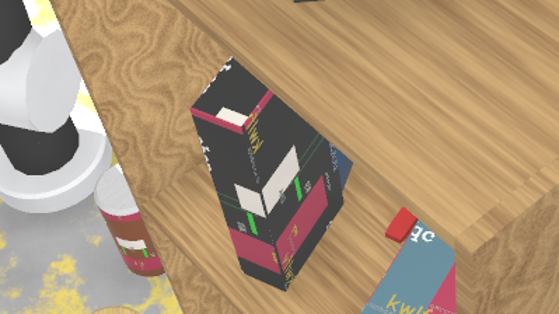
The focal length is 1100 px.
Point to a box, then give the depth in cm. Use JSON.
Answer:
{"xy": [266, 174], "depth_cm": 65.2}

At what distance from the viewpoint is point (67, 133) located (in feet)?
3.978

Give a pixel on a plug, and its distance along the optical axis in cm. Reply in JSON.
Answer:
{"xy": [401, 226], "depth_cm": 75.4}

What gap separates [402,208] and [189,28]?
19.0cm

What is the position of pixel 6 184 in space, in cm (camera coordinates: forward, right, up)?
(122.1, -30.0, -3.0)

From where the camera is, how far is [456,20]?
43.2 centimetres

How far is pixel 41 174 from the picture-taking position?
4.007 ft

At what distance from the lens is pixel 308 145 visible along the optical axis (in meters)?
0.691

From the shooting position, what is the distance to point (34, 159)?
3.935 ft

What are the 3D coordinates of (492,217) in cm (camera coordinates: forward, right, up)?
(37.2, 7.2, -2.1)

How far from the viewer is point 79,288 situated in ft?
3.823

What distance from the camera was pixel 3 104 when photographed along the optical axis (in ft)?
3.621

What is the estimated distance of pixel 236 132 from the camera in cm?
61.2
